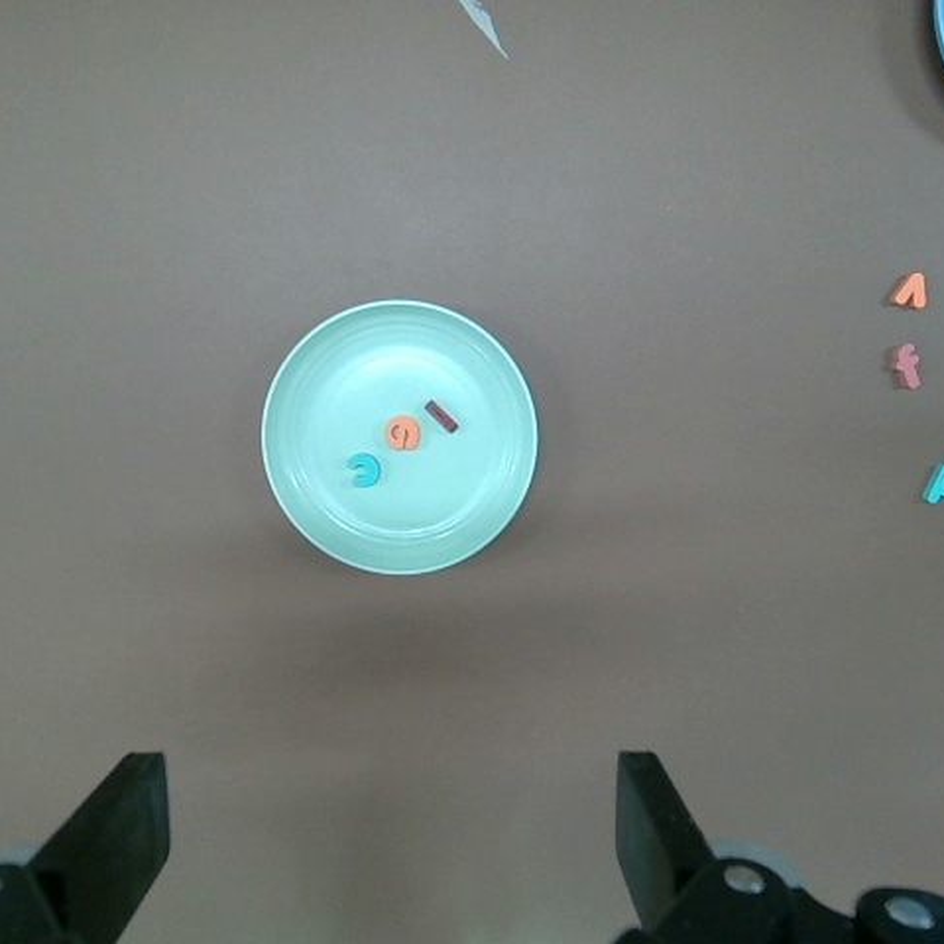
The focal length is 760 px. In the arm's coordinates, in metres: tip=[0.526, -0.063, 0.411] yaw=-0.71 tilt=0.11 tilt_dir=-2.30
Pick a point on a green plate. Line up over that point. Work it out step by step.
Green plate: pixel (378, 362)
Going straight down, the gripper lands at: (429, 455)
Gap right in the picture ≈ -0.036 m
Gap up in the picture ≈ 0.069 m
Picture right, in the arm's axes = (cos(yaw), sin(yaw)) = (cos(-0.71), sin(-0.71)) = (0.758, -0.652)
Picture up, in the arm's axes = (-sin(yaw), cos(yaw)) = (0.652, 0.758)
Move = gap right × picture right + gap up × picture up = -0.036 × (0.758, -0.652) + 0.069 × (0.652, 0.758) = (0.018, 0.076) m
Target = tip + move = (0.526, -0.063) + (0.018, 0.076) = (0.544, 0.013) m
Distance to move = √(0.018² + 0.076²) = 0.078 m
Lined up to begin with (within 0.02 m)? 0.078 ≥ 0.02, so no
